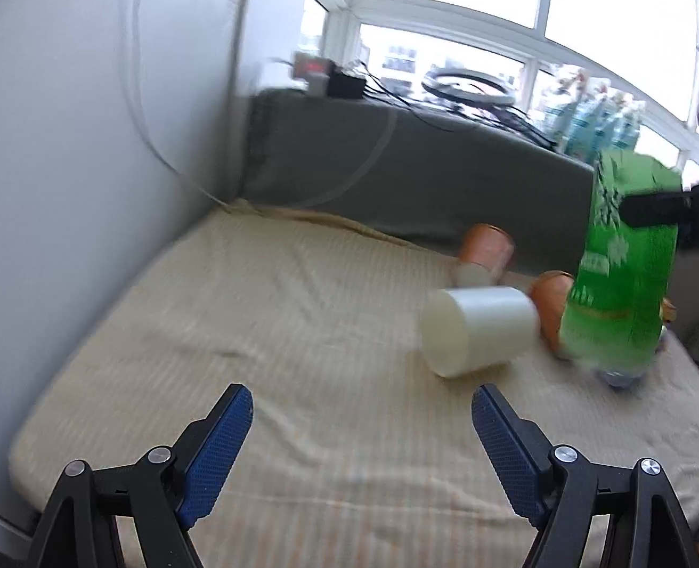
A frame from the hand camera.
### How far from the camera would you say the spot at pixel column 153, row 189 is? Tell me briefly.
About 0.365 m from the camera.

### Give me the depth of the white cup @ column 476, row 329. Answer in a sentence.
The white cup @ column 476, row 329 sits about 0.232 m away.

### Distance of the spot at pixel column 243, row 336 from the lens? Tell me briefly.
Approximately 0.275 m.

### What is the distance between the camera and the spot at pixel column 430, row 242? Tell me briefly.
0.513 m from the camera.

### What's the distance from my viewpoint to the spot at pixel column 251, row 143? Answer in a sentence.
The camera is 0.491 m from the spot at pixel column 251, row 143.

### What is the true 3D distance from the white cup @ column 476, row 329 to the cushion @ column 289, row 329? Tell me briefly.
Roughly 0.161 m in a straight line.

